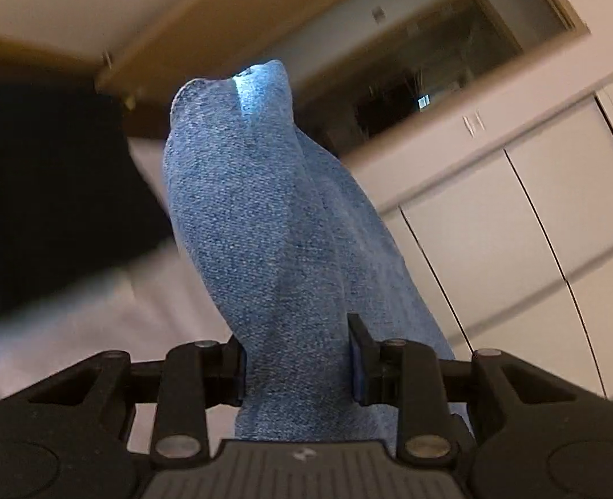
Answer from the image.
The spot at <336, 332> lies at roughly thirteen centimetres from the camera.
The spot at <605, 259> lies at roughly one hundred eighty-eight centimetres from the camera.
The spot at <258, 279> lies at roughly twelve centimetres from the camera.
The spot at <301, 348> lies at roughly twelve centimetres from the camera.
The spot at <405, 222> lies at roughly two hundred sixteen centimetres from the camera.
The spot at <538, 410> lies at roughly seven centimetres from the camera.
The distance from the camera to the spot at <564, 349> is two hundred one centimetres.
